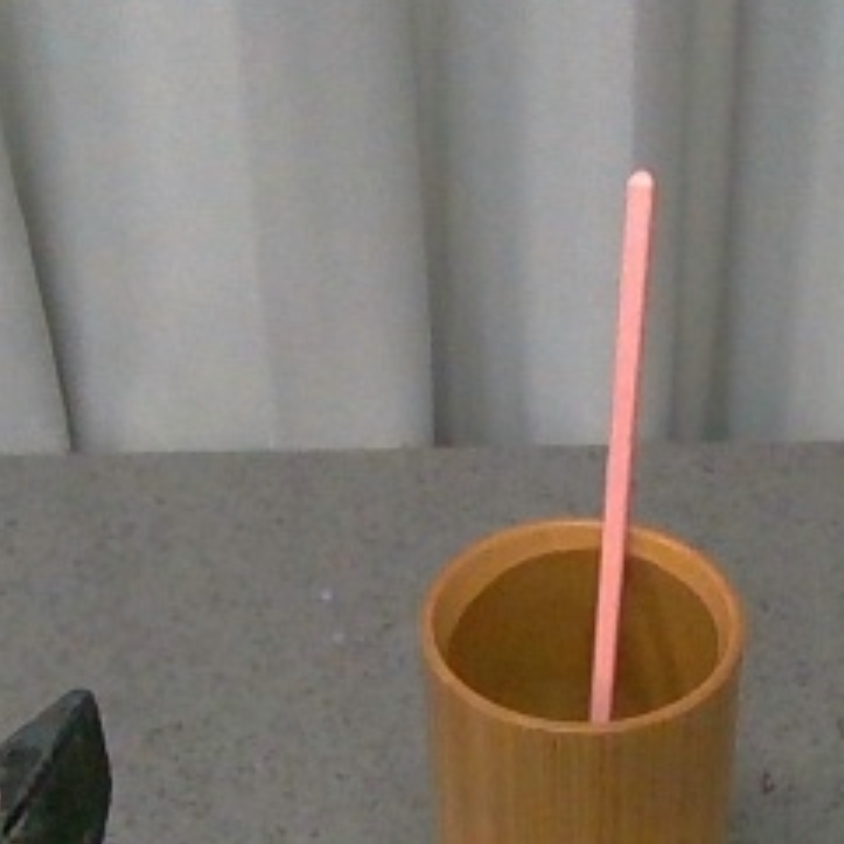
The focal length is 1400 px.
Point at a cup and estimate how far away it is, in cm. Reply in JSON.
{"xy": [583, 835], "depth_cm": 32.8}
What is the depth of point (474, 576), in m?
0.360
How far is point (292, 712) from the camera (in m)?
0.497
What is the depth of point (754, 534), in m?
0.591
